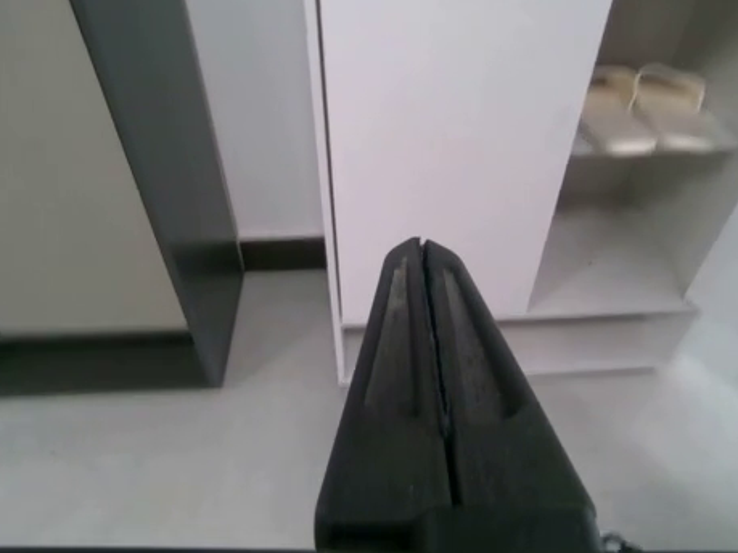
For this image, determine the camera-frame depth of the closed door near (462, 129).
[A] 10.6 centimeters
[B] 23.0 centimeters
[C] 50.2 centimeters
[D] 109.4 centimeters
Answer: C
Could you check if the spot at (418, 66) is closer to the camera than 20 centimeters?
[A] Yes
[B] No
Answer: B
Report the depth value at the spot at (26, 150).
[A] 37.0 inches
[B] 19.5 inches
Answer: B
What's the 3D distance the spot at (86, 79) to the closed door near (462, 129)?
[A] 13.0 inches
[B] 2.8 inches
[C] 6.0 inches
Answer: A
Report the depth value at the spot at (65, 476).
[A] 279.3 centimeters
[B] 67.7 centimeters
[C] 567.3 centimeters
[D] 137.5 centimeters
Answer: B
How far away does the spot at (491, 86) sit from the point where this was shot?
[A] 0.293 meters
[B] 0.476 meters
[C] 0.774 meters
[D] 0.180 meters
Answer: B
